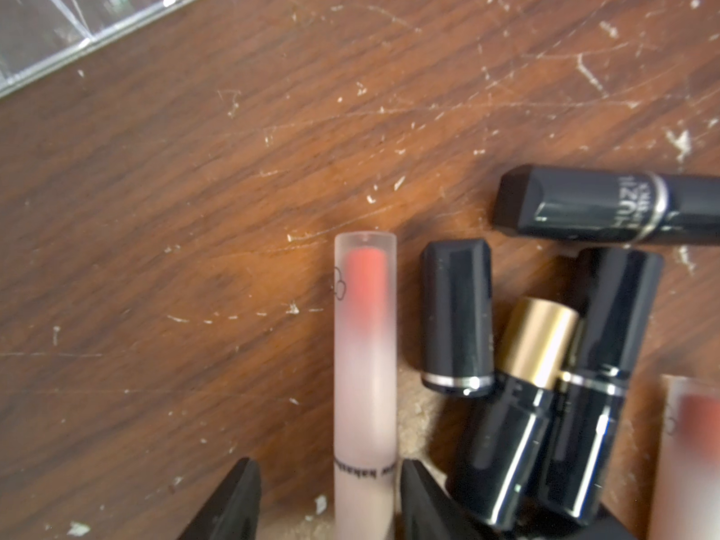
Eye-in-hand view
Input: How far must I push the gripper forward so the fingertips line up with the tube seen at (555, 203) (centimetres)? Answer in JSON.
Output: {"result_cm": 2.5}
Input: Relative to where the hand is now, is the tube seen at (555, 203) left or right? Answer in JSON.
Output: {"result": "right"}
